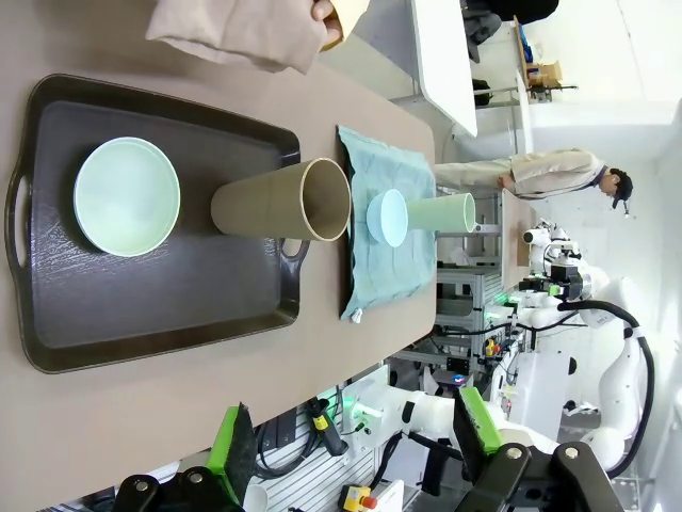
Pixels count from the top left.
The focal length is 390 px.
How far away from the viewer does the point at (27, 243) sit (cm)? -> 29.0
Taking the point at (476, 464) as the closer one, how much farther is the point at (133, 260) (cm)? -> 28.5
Is it the point at (366, 451) or the point at (508, 349) that's farther from the camera? -> point at (508, 349)
I need the depth offset of the point at (165, 448) relative to the point at (68, 161), please. [cm] -> 11.9
Give an estimate of the distance between the point at (27, 243) and the point at (476, 464). [cm] -> 40.0
